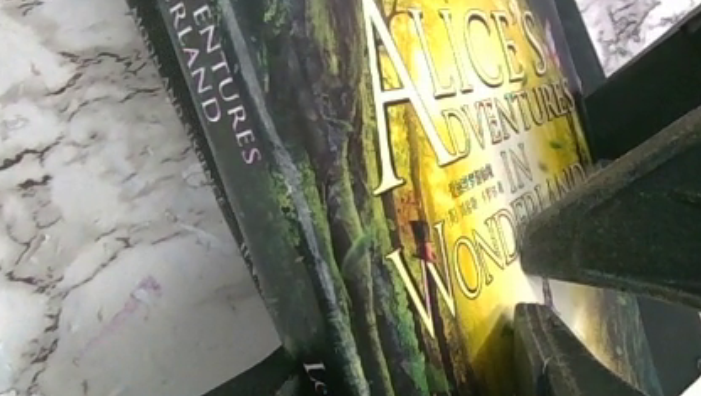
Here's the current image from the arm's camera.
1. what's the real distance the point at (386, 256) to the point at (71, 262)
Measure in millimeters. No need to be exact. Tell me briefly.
Around 102 mm.
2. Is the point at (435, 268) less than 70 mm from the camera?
no
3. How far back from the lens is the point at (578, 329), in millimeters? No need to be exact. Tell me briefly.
Estimated at 178 mm.
